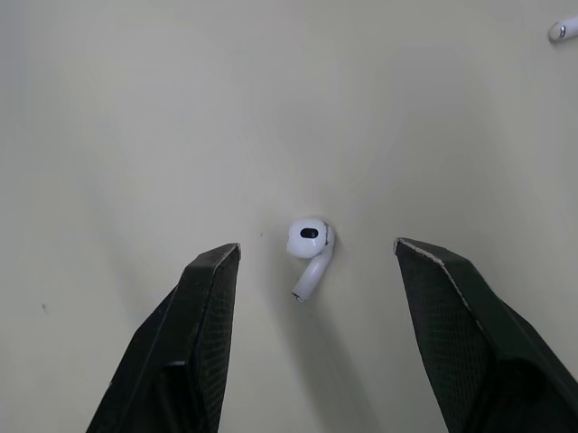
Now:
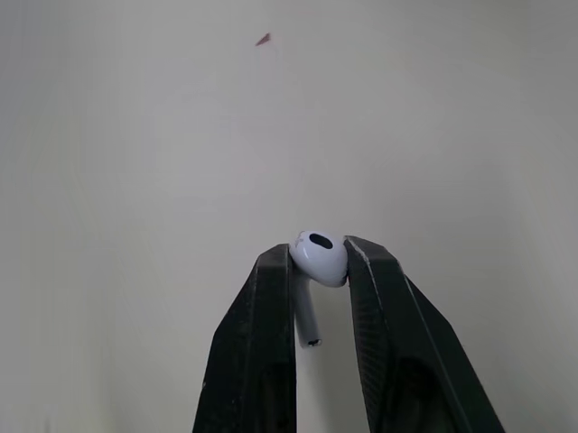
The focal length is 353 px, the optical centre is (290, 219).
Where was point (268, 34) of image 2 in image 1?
out of view
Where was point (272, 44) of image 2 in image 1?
out of view
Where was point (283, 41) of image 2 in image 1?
out of view
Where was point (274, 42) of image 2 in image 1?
out of view
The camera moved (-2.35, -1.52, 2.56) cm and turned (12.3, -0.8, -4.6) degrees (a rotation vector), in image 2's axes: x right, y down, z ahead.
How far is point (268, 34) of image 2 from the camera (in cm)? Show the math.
In image 1: out of view, so can't triangulate
Depth ≈ 14.8 cm
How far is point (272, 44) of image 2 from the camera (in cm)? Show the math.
In image 1: out of view, so can't triangulate
Depth ≈ 14.7 cm
